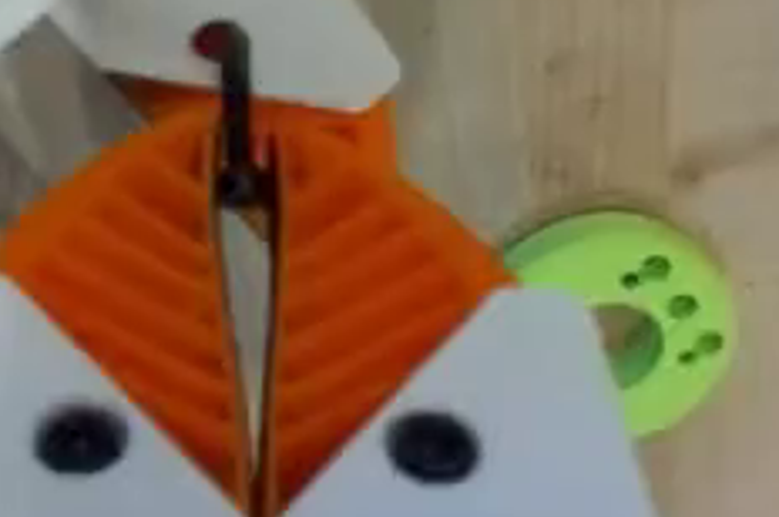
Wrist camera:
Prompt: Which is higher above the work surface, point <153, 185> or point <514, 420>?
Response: point <514, 420>

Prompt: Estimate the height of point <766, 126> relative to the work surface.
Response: 0 mm

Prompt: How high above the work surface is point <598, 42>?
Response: 0 mm

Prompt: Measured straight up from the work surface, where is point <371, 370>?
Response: 259 mm

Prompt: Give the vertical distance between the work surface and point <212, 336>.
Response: 257 mm

